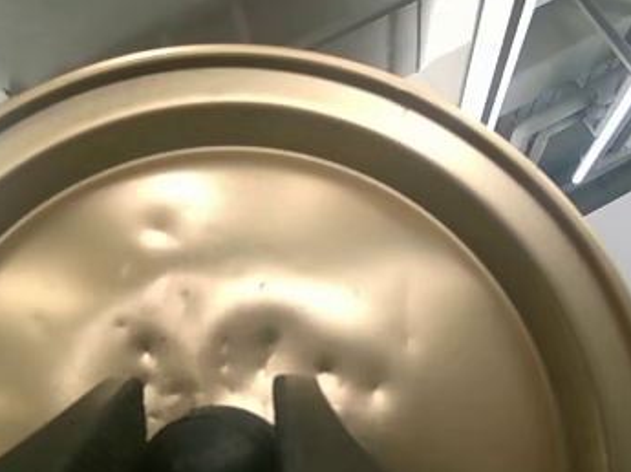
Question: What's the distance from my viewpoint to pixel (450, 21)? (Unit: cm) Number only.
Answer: 267.3

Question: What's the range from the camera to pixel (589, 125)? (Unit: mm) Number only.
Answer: 5027

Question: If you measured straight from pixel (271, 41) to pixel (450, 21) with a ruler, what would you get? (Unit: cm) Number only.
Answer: 74.6

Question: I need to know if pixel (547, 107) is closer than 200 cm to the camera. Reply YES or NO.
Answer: NO

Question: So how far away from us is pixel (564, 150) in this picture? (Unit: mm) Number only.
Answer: 5257

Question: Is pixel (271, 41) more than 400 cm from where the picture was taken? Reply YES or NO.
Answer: NO

